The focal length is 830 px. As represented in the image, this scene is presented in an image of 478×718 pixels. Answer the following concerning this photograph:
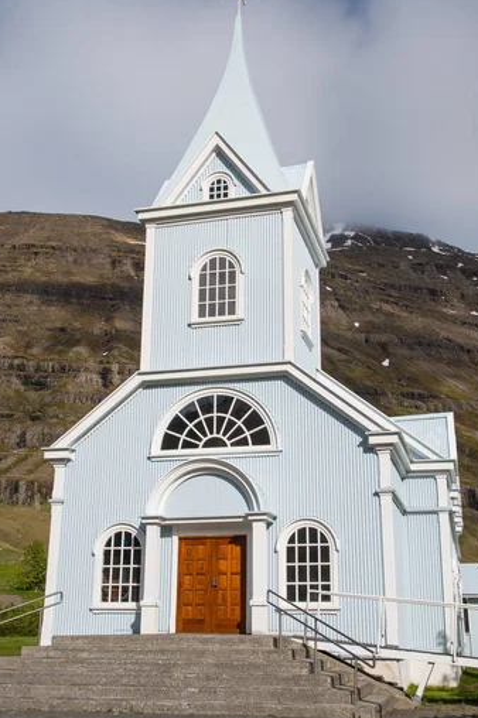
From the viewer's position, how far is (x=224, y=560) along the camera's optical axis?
18804mm

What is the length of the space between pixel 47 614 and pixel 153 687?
5603 mm

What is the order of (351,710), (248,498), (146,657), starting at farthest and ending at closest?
(248,498)
(146,657)
(351,710)

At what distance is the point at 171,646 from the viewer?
16.2 m

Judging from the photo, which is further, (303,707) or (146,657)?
(146,657)

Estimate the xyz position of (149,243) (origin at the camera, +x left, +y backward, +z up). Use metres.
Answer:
(2.42, -22.25, 3.10)

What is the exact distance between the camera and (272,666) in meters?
14.8

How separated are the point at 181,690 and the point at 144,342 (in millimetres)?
9483

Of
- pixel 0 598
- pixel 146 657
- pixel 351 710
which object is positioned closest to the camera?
pixel 351 710

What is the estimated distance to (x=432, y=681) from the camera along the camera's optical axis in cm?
1963

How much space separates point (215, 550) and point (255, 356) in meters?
4.72

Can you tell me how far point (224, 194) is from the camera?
22131 mm

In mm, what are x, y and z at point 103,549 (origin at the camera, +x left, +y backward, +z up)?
(3176, -19394, -4472)

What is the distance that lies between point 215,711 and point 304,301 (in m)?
11.9

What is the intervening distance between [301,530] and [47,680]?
6206 millimetres

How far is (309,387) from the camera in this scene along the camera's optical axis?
19093mm

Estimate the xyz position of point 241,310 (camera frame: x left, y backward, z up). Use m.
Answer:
(-0.05, -20.77, 1.23)

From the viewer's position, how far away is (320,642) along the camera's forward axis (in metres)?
17.1

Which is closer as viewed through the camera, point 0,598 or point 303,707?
point 303,707

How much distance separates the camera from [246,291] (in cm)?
2092

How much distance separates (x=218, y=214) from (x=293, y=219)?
6.62ft

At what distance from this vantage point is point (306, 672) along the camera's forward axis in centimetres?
1455

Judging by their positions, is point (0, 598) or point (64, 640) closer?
point (64, 640)
